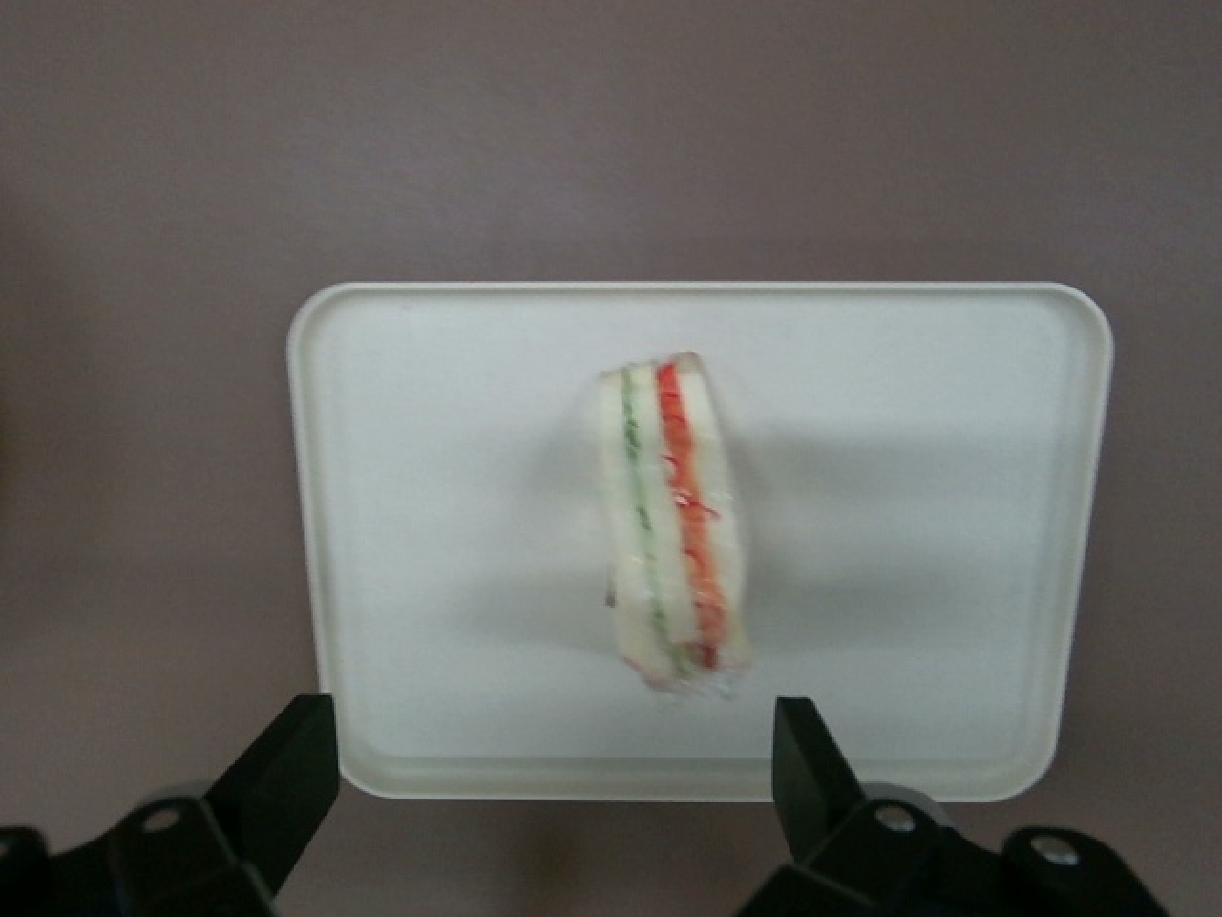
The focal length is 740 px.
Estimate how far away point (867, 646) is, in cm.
37.9
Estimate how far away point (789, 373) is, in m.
0.350
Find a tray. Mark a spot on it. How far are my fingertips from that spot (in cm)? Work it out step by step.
Where the fingertips would meet: at (561, 705), depth: about 16.3 cm
Tray: at (913, 425), depth: about 35.4 cm
Forward = object depth - fingertip depth = 35.4 - 16.3 = 19.1 cm
Right of the fingertips: about 15.5 cm
Down from the fingertips: about -7.3 cm
Straight-line distance = sqrt(forward^2 + right^2 + down^2) = sqrt(19.1^2 + 15.5^2 + (-7.3)^2) = 25.7 cm
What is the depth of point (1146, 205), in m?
0.332
